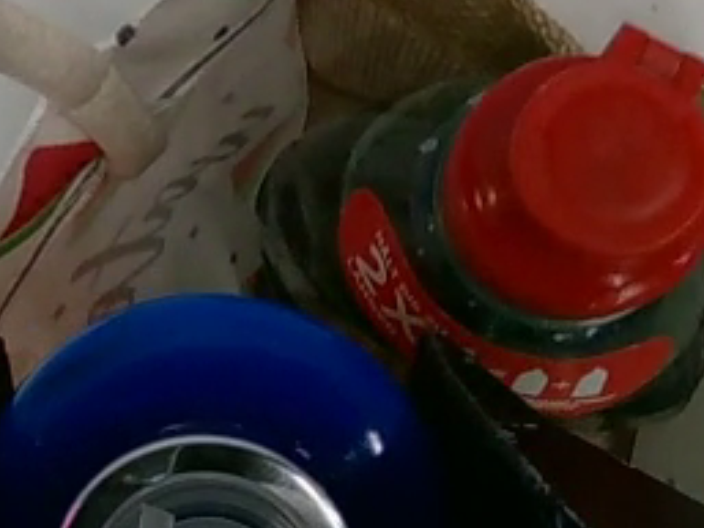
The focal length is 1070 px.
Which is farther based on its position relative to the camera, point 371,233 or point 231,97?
point 231,97

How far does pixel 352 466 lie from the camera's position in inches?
4.36

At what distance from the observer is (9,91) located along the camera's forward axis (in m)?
0.307

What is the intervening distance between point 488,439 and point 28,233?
10.2 cm

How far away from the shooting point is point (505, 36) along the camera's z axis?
0.174 m

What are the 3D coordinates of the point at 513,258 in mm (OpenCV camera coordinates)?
(17, -1, 119)

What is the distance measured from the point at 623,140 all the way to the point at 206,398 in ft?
0.166

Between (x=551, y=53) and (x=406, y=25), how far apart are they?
0.100ft

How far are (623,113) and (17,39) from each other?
71 mm

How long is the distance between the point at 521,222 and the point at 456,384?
2.2 cm

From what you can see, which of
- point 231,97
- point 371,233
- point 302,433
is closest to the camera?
point 302,433

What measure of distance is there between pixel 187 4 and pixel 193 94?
1.7cm

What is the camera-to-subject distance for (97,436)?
106mm

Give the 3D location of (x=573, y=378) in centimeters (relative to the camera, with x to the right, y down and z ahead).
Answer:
(2.9, 1.5, 14.7)

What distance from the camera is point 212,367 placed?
108 mm

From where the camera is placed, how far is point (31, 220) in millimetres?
179

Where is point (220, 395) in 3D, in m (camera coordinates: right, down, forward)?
(-0.013, 0.013, 0.108)

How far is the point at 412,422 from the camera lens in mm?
117

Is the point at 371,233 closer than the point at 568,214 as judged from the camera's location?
No

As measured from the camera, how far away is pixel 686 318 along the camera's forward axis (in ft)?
0.494

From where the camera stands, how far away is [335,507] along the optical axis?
106 millimetres

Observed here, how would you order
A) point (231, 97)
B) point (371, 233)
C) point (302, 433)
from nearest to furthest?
point (302, 433) → point (371, 233) → point (231, 97)
